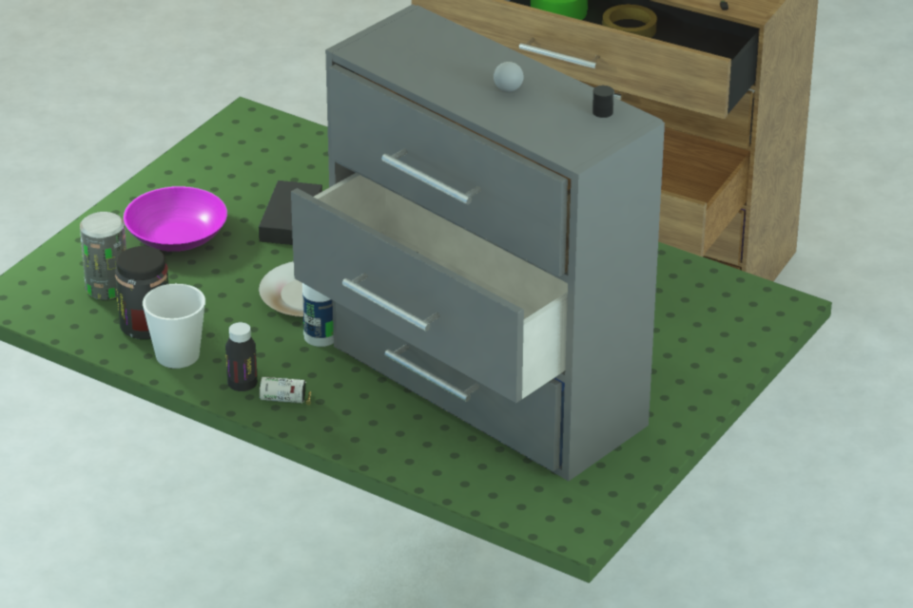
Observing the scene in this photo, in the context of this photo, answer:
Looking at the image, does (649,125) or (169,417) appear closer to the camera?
(649,125)

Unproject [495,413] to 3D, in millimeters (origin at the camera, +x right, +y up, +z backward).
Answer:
(55, -153, -3948)

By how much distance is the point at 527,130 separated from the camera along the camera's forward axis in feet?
12.175

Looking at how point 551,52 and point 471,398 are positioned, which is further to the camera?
point 551,52

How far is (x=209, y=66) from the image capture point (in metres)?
6.151

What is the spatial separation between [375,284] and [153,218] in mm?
669

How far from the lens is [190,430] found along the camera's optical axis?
201.20 inches

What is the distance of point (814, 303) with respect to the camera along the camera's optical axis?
4264 millimetres

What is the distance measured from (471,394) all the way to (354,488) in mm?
1047

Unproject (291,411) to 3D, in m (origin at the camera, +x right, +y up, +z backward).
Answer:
(-0.235, -0.154, -4.045)

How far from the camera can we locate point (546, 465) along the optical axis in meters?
3.920

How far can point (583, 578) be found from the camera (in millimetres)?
3789

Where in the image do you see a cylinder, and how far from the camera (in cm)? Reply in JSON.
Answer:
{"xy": [603, 101], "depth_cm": 372.1}

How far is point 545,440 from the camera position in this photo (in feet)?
12.782

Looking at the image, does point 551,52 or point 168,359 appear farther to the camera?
point 551,52

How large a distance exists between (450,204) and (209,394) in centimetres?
50.8

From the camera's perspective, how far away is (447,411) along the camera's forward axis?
404.6cm

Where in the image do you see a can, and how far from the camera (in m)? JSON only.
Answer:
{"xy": [102, 253], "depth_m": 4.210}

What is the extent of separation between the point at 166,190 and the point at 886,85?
2171 mm
